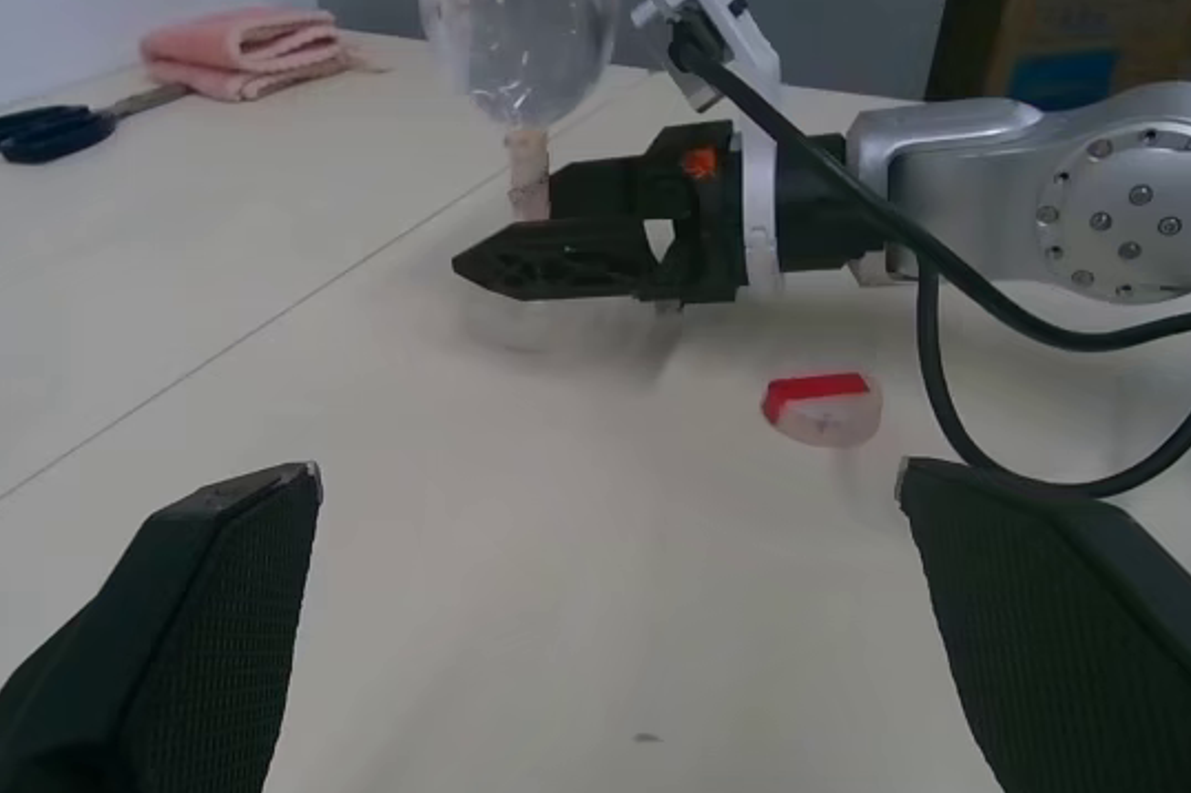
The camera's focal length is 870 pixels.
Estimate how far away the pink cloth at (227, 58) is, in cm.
68.2
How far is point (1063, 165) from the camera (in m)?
0.25
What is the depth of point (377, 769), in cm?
19.9
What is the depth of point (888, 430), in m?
0.30
